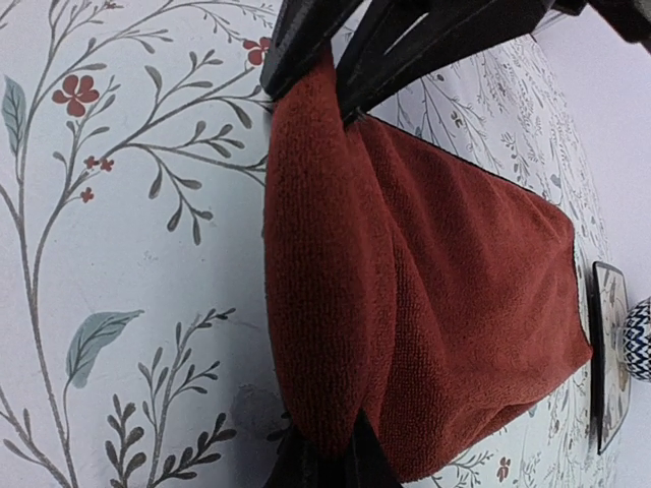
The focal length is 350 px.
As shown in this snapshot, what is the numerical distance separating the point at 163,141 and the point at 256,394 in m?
0.084

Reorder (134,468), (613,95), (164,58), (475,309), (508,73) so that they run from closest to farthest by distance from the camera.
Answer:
(134,468)
(164,58)
(475,309)
(508,73)
(613,95)

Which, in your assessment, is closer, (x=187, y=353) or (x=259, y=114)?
(x=187, y=353)

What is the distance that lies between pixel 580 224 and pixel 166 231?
41.9 centimetres

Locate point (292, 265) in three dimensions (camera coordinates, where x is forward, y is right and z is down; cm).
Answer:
(8.1, -0.8, 0.6)

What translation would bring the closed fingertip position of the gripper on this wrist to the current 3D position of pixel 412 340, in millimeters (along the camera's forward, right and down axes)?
(19, 28, -19)

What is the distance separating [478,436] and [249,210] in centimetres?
14.9

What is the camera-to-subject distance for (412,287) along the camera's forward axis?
4.68 inches

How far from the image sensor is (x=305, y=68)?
0.096 m

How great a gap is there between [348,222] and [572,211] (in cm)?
35.6

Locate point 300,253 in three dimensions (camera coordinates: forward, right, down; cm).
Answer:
(8.1, -0.6, 0.3)

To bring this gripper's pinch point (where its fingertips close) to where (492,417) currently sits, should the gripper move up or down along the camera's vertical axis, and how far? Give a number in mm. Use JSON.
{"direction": "down", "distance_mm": 28}

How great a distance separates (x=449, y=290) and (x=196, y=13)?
15.8 cm

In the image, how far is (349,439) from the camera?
7.2cm

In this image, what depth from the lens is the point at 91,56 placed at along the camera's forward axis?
88 mm

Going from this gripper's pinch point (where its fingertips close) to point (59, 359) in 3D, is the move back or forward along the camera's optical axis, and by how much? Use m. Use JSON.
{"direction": "back", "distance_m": 0.025}

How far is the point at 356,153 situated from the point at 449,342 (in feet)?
0.272

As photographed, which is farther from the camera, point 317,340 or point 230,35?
point 230,35

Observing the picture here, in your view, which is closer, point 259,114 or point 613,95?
point 259,114

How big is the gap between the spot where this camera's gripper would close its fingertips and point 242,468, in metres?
0.032

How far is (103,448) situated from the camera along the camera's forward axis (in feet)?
0.224

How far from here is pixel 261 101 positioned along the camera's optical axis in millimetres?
123

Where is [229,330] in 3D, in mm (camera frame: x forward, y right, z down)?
(98, -29, 26)

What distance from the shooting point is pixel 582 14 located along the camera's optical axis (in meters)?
0.435

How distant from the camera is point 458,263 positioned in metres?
0.149

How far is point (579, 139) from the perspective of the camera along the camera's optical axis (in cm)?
46.4

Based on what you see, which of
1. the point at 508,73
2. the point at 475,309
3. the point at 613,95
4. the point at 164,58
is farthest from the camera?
the point at 613,95
